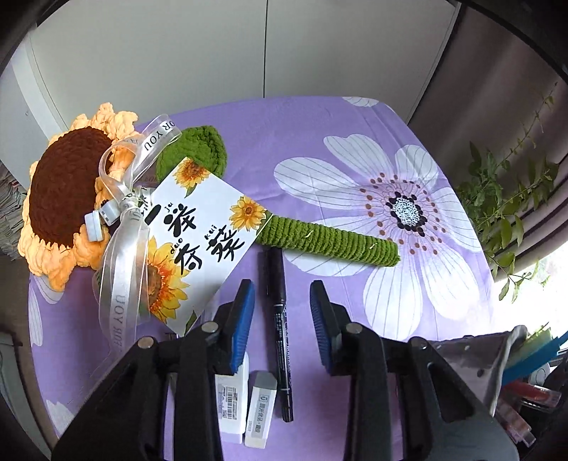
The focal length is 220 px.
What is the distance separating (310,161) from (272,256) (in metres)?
0.11

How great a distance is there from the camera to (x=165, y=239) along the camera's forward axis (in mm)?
137

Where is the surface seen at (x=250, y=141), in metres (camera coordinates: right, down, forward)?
(-0.038, -0.100, 0.224)

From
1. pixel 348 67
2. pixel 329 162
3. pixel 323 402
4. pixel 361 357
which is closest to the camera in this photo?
pixel 361 357

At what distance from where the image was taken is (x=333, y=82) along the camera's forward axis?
17.98 inches

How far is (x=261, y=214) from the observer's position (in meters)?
0.15

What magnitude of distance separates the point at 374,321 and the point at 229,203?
0.14 metres

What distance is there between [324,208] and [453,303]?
0.17m

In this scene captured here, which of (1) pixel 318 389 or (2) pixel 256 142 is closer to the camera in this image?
(1) pixel 318 389

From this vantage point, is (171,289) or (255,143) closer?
(171,289)

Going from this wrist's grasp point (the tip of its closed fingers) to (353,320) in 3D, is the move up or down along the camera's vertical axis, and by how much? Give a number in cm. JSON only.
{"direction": "down", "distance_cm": 3.3}

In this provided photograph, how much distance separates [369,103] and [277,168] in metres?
0.22

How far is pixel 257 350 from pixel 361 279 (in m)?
0.10

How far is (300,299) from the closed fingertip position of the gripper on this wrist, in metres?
0.03

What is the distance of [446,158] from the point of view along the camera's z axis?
0.57m

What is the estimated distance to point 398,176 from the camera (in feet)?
0.73

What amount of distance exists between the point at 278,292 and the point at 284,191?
9.2 centimetres

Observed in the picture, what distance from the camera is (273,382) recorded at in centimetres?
12.3

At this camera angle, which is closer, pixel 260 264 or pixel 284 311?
pixel 284 311

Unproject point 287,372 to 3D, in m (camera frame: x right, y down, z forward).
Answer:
(0.002, 0.095, 0.126)

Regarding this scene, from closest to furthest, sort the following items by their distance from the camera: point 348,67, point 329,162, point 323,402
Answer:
1. point 323,402
2. point 329,162
3. point 348,67

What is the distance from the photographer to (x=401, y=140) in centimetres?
25.4

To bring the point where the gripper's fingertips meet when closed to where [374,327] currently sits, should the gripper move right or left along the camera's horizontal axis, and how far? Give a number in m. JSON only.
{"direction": "right", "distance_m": 0.071}

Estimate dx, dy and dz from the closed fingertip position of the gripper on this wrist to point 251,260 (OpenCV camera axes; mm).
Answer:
(-25, -12, 36)

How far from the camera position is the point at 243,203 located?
0.15 m

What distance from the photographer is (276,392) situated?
0.401 ft

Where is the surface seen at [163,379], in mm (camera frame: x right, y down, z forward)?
(-40, 49, 51)
